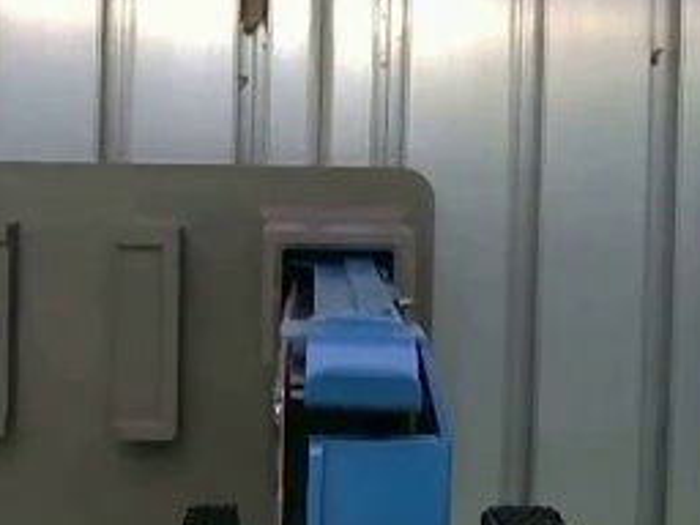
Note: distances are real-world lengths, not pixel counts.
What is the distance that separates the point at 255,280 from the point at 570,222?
9.3 centimetres

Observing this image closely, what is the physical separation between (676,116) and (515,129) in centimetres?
4.8

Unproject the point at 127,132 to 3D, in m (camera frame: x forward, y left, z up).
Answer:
(0.314, 0.065, 0.038)

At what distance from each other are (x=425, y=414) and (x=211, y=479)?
0.530 feet

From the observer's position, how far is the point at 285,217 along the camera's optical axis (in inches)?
11.60

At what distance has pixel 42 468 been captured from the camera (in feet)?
1.028

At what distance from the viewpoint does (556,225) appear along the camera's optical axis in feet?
1.053

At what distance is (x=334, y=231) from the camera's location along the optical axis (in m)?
0.280

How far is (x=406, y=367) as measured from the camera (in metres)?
0.157

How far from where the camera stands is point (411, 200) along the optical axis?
1.023 ft

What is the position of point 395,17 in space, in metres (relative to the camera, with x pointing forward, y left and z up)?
(0.314, -0.013, 0.072)

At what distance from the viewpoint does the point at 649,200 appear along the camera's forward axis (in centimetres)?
32.3

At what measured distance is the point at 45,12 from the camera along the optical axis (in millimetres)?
307

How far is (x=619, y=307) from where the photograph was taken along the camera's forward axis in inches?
12.79

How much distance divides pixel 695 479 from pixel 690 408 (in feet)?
0.069

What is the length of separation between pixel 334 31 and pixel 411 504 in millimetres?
182

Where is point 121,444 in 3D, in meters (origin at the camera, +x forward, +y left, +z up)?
(0.313, 0.065, -0.051)

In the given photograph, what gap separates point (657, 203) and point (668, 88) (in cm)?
3.4
